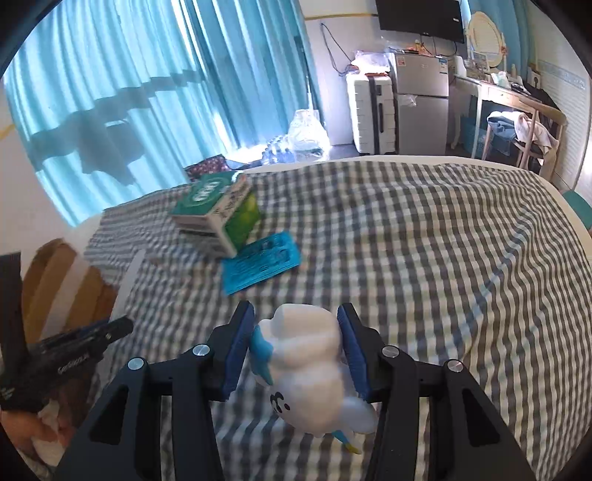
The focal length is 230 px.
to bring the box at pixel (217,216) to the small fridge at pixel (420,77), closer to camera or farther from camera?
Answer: Farther
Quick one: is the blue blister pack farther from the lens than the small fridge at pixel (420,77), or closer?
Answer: Closer
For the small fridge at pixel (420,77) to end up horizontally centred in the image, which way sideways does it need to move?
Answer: Left
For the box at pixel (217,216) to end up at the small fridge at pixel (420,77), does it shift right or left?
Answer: Right
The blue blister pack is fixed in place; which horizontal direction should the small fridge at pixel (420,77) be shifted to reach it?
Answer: Left
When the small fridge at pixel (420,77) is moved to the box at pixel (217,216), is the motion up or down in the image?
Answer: Down
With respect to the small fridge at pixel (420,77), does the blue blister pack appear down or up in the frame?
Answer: Down
